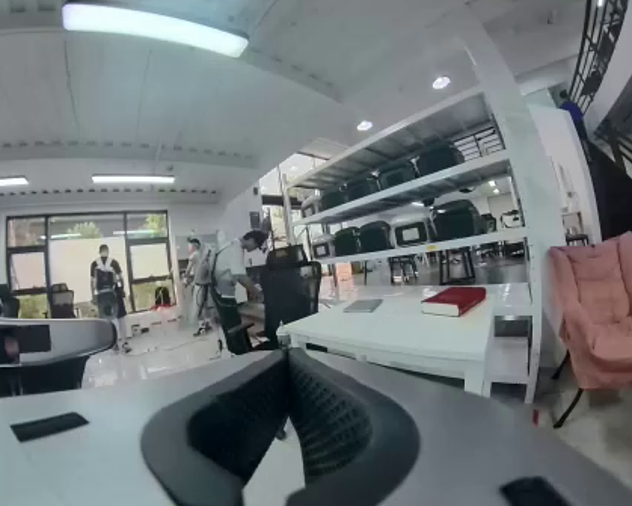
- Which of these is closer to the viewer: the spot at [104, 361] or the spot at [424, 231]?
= spot at [424, 231]
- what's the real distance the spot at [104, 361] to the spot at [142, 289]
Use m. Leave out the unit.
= 2.06
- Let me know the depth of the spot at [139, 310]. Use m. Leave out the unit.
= 3.99
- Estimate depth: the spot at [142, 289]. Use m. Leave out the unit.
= 4.09
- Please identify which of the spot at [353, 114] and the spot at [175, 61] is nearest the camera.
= spot at [175, 61]
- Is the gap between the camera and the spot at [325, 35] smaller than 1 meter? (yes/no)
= No
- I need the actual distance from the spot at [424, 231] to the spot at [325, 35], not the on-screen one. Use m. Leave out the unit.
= 1.99
